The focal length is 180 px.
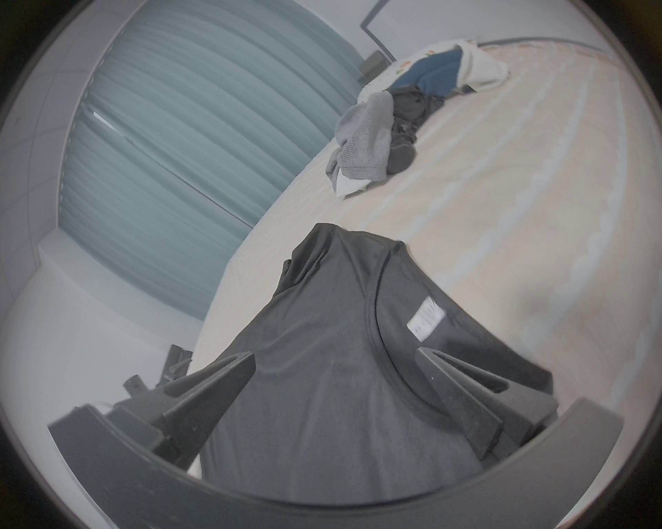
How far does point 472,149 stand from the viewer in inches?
6.76

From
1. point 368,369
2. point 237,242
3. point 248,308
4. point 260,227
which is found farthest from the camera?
point 237,242

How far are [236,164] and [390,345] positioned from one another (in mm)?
1565

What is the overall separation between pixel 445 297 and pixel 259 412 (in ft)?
0.907

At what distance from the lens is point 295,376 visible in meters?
0.196

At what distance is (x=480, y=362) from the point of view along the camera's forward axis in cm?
8.7

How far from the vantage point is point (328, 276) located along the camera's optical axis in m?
0.249

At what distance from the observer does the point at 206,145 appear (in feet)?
3.416

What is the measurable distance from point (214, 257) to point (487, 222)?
6.594 feet

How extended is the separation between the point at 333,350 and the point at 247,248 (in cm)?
100.2

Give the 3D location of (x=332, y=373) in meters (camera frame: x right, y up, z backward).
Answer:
(0.002, -0.110, -0.165)

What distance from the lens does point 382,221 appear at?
9.27 inches

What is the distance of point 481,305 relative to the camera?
106 millimetres

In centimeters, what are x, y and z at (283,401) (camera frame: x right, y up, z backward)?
(-5.8, -16.9, -18.4)

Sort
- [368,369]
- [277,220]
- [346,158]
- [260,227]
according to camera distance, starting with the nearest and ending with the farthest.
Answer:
[368,369], [346,158], [277,220], [260,227]

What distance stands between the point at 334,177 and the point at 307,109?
3.914 ft

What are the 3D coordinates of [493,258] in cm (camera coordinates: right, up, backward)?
(13.1, 0.5, -11.3)

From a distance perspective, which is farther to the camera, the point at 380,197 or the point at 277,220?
the point at 277,220

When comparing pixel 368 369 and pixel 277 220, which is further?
pixel 277 220

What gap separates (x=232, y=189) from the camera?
4.258ft

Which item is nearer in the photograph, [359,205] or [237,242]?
[359,205]

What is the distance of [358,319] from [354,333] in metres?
0.014

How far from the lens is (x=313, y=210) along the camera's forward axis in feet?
1.500
